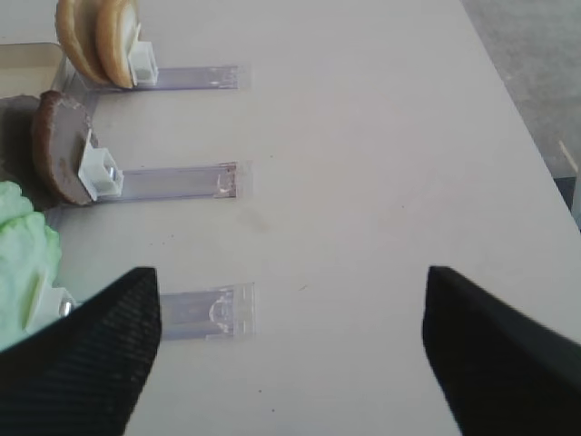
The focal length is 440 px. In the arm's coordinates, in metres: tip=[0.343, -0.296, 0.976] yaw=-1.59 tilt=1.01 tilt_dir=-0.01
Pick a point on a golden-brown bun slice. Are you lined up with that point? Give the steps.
Golden-brown bun slice: pixel (118, 20)
Where the gripper would land if lowered straight down: (294, 421)
Gap right in the image: about -0.134 m
Gap up in the image: about 0.268 m
Image right, in the arm's axes = (cos(yaw), sin(yaw)) = (cos(-1.59), sin(-1.59)) = (-0.019, -1.000)
Image up, in the arm's axes = (-sin(yaw), cos(yaw)) = (1.000, -0.019)
Move = gap right * image right + gap up * image up = -0.134 * (-0.019, -1.000) + 0.268 * (1.000, -0.019) = (0.271, 0.129) m
Target = tip + move = (0.343, -0.296) + (0.271, 0.129) = (0.614, -0.167) m
Distance to move = sqrt(0.271^2 + 0.129^2) = 0.300 m
Lined up (within 0.02 m)? 0.300 >= 0.02, so no
